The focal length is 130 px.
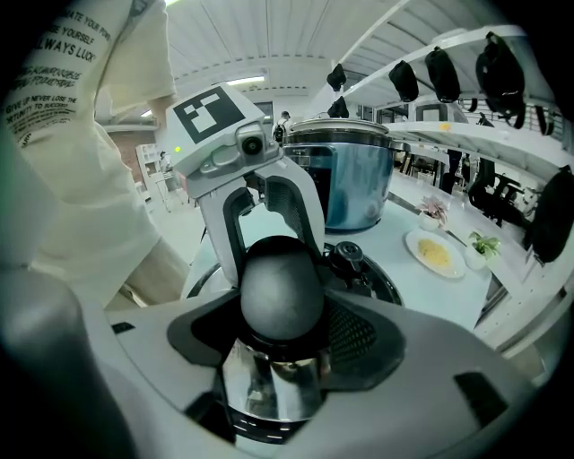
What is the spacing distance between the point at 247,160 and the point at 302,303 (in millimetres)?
127

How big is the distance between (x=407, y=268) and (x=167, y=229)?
8.627 feet

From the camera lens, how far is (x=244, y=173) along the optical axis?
0.124 m

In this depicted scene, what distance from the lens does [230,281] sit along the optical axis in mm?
106

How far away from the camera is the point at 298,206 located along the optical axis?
0.429ft

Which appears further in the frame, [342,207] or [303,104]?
[303,104]

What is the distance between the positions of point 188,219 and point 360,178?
2.496 metres

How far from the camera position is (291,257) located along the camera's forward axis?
0.098m

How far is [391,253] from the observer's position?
224 millimetres

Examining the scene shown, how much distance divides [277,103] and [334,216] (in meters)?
5.230

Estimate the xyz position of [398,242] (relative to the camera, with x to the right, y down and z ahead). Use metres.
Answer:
(0.250, 0.036, 0.246)

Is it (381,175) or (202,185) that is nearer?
(202,185)

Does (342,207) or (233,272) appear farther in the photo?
(342,207)

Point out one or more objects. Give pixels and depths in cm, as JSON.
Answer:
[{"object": "pot", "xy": [345, 174], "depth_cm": 19.5}]

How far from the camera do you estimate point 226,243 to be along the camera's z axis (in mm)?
112

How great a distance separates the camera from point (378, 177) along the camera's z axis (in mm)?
201

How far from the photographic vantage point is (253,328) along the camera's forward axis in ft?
0.248

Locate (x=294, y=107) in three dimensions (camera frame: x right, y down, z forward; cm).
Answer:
(31.9, -388.8, 357.8)
